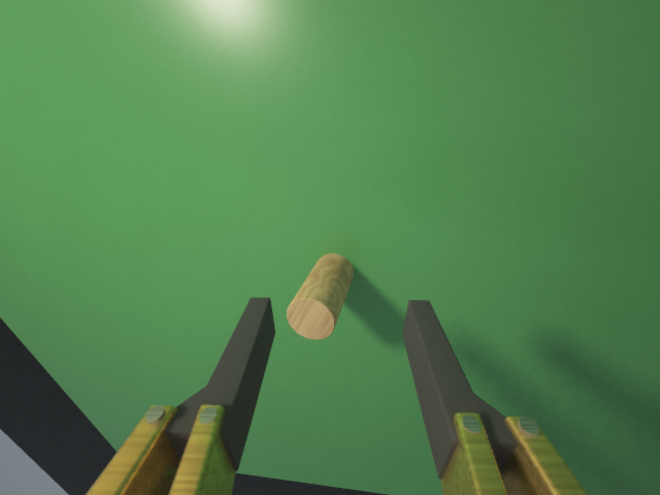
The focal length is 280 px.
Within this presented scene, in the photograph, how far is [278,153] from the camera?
0.728 feet

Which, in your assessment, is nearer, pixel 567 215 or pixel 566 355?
pixel 567 215

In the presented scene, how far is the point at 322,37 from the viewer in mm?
182

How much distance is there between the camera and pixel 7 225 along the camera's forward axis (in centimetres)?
35.4

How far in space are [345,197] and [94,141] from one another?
9.83 inches

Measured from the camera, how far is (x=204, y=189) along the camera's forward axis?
25.4cm

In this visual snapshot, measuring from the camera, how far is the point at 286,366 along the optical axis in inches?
12.93

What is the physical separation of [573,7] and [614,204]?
11.8 cm

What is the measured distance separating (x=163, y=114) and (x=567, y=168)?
30.6 cm

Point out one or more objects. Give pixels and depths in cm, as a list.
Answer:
- cylinder (321,297): 18.9 cm

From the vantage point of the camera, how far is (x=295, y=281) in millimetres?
272

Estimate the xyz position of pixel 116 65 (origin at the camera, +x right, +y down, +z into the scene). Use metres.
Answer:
(-0.176, -0.149, 0.227)

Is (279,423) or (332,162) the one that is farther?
(279,423)

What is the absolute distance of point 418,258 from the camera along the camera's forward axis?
9.00 inches

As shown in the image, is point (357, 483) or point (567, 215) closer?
point (567, 215)

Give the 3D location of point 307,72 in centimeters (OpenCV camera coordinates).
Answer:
(-1.5, -12.2, 19.3)

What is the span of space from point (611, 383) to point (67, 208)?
1.841 ft

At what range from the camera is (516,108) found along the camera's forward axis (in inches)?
6.74
